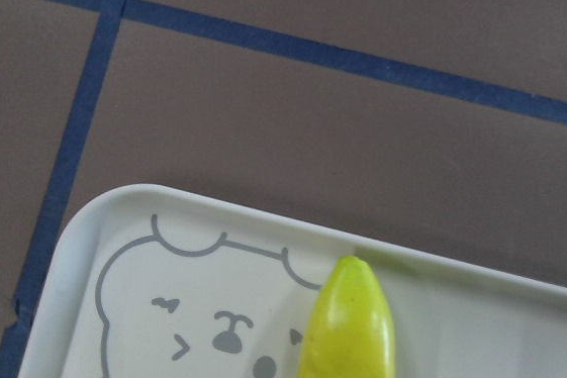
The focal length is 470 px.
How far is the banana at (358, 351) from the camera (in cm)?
16.2
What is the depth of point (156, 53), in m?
0.20
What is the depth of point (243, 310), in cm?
18.8
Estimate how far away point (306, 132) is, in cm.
19.5
